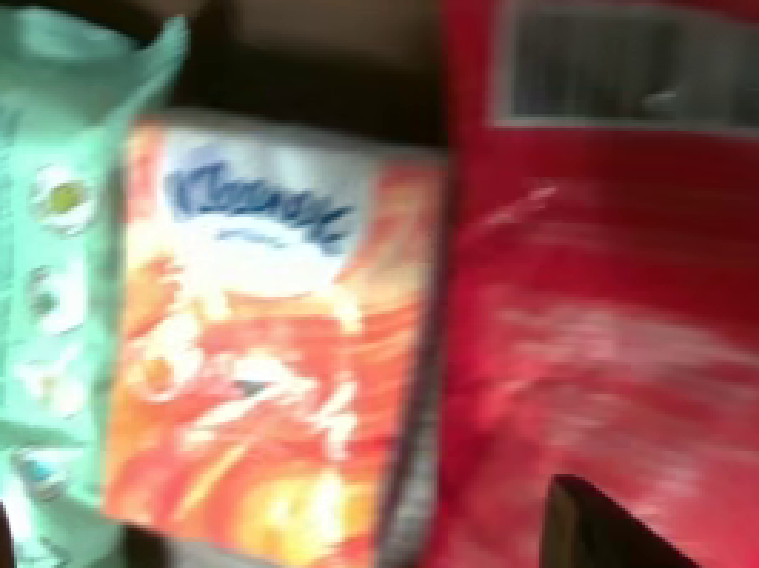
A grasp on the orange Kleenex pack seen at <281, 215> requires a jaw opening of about 4.9 centimetres.
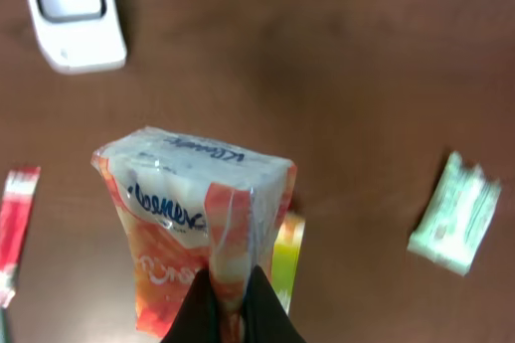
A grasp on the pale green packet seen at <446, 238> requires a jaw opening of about 8.9 centimetres.
